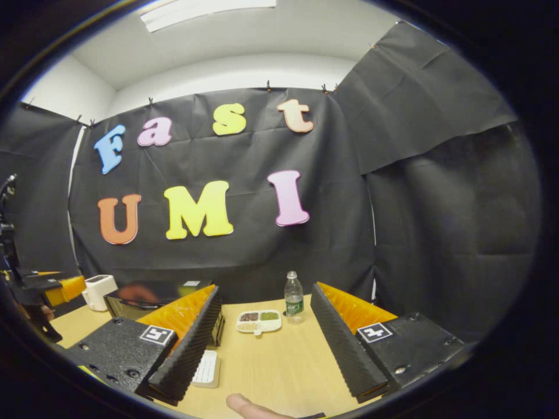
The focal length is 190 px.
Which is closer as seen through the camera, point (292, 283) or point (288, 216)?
point (292, 283)

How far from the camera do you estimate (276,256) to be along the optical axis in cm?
88.5

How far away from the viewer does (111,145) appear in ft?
2.380

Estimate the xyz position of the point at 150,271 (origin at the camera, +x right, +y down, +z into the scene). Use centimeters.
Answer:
(-64.7, 36.0, 74.5)

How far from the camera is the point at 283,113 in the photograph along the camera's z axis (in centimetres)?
99.6

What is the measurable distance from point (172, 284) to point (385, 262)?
95.8 centimetres

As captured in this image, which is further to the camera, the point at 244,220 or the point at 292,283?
the point at 244,220

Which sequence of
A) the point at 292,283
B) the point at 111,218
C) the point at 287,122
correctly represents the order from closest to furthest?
the point at 292,283 < the point at 111,218 < the point at 287,122

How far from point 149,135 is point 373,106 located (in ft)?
4.099

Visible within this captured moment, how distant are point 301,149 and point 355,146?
329mm

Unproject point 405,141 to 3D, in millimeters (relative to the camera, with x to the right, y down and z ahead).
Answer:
(544, -326, 617)

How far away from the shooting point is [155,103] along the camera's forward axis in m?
0.823

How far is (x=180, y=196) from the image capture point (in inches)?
33.76

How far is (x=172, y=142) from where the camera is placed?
2.865 feet

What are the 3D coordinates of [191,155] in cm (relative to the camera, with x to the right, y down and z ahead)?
(-46.7, -33.8, 89.6)

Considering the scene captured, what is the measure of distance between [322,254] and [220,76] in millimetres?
1535

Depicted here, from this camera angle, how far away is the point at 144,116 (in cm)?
81.3

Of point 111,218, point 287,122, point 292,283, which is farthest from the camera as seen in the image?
point 287,122

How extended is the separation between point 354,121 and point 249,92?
691 mm

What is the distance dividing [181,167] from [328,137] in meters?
0.836

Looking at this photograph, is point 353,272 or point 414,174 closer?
point 414,174

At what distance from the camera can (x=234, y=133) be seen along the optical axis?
95.0 centimetres

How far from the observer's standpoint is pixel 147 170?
32.31 inches
